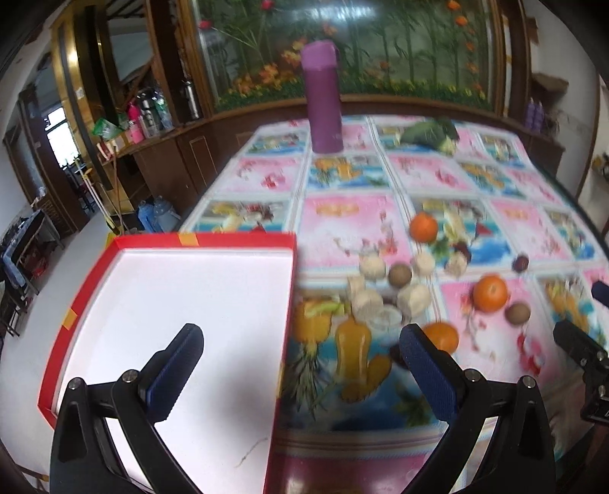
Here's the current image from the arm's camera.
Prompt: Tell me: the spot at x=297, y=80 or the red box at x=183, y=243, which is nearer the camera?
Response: the red box at x=183, y=243

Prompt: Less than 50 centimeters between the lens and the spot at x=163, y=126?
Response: no

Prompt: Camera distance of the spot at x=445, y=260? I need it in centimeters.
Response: ~21.5 centimeters

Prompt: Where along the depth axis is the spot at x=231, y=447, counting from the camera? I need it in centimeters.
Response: ~12.2 centimeters

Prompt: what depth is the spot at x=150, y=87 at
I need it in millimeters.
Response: ~1136 millimeters

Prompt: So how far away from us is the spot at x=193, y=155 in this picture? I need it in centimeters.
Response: ~125.3 centimeters

